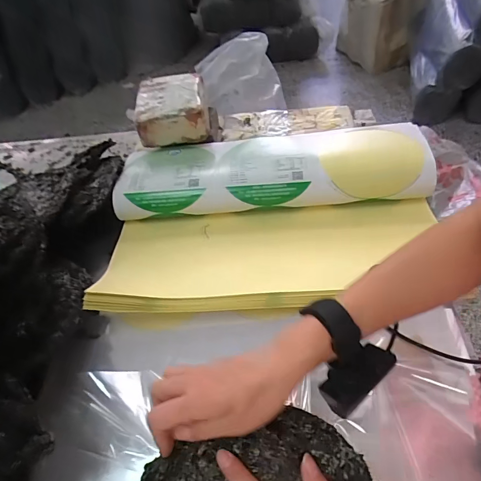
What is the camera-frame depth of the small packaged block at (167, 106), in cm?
61.1
